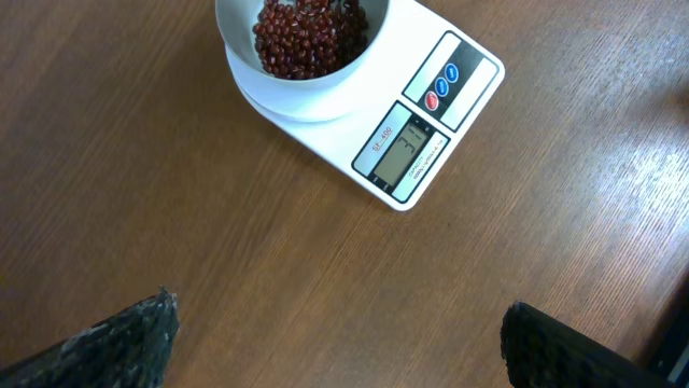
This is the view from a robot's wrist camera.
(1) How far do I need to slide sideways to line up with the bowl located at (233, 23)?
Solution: Left 0.081 meters
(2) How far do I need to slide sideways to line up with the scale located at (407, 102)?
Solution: Right 0.052 meters
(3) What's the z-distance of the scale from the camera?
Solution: 0.289 meters
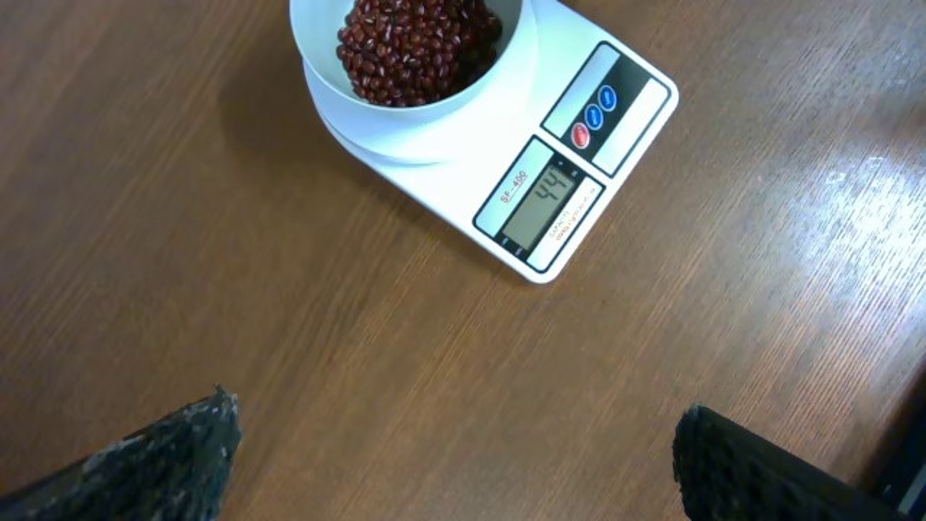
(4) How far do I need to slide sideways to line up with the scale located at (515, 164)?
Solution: Right 0.032 meters
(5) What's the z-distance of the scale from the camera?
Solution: 0.289 meters
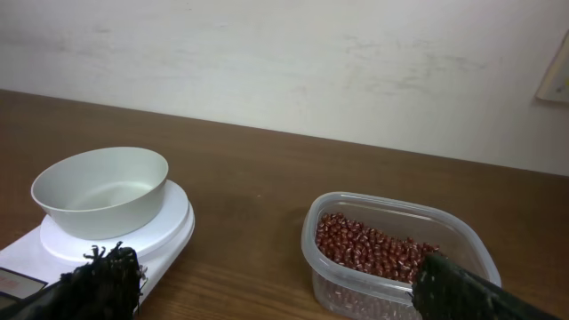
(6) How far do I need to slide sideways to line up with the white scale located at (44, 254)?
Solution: Left 0.229 meters
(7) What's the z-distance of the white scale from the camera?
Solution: 0.275 meters
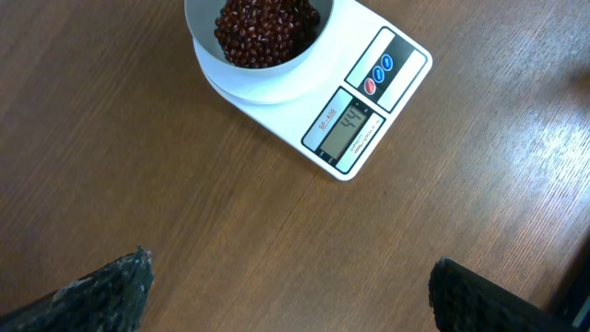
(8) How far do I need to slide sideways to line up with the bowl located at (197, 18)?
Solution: Left 0.082 meters
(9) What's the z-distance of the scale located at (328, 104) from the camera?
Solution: 0.289 meters
